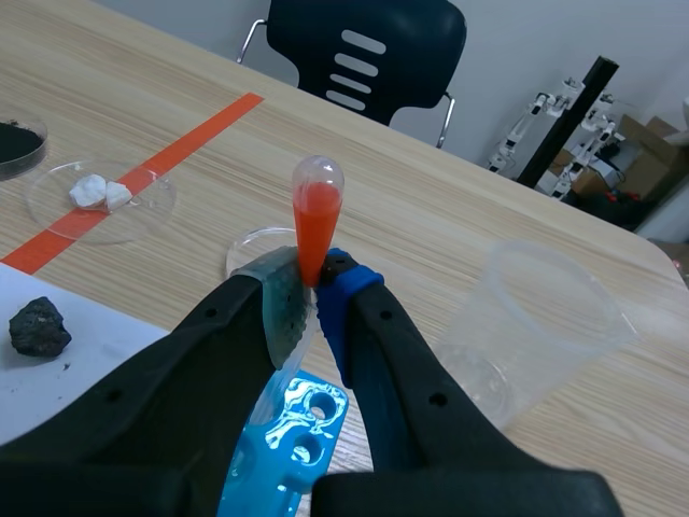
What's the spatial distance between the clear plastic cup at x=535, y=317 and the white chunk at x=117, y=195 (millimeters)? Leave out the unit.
274
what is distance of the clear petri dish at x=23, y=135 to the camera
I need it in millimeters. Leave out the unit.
302
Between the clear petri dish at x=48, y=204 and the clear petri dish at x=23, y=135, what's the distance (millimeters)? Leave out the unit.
76
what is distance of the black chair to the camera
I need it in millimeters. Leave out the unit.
968
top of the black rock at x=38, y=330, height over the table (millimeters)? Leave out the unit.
16
